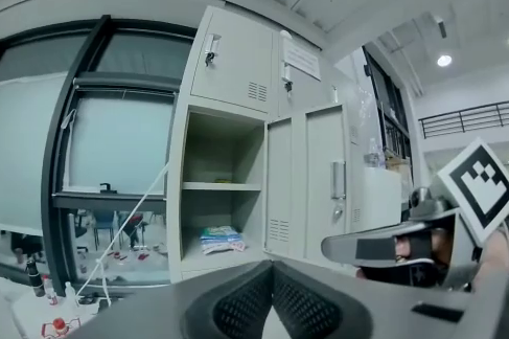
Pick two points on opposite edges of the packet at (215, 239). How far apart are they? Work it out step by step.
Real size ≈ 12.8 cm
Edges: (199, 241), (241, 237)
Size in pixels = sqrt((241 - 199)^2 + (241 - 237)^2) = 42 px
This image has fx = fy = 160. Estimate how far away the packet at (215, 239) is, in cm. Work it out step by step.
Distance from the camera = focal length * real size / size in pixels = 160 * 12.8 / 42 = 48.8 cm
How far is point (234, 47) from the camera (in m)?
0.453
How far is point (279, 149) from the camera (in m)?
0.480
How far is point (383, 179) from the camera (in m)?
0.881
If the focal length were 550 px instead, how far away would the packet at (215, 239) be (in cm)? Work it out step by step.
Distance from the camera = focal length * real size / size in pixels = 550 * 12.8 / 42 = 167.6 cm
